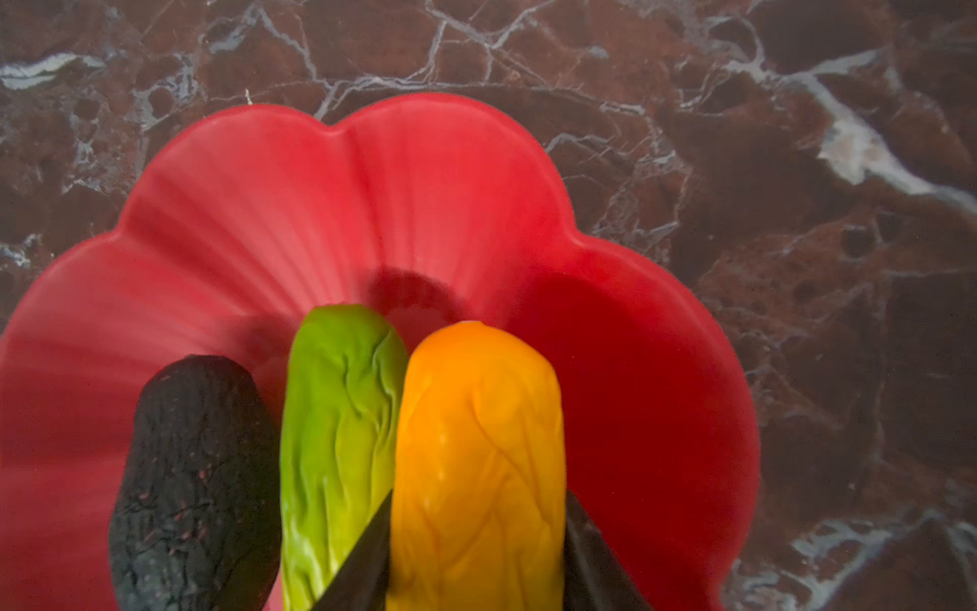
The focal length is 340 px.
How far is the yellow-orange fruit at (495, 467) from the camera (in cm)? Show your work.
True size ≈ 3.7 cm
Endpoints: (396, 465), (565, 470)
Apparent size = √((565 − 396)² + (470 − 465)²) = 169 px
Distance from the camera = focal length × true size ÷ apparent size = 340 × 3.7 ÷ 169 = 7.4 cm
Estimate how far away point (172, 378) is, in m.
0.12
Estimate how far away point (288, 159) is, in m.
0.12
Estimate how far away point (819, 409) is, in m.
0.12
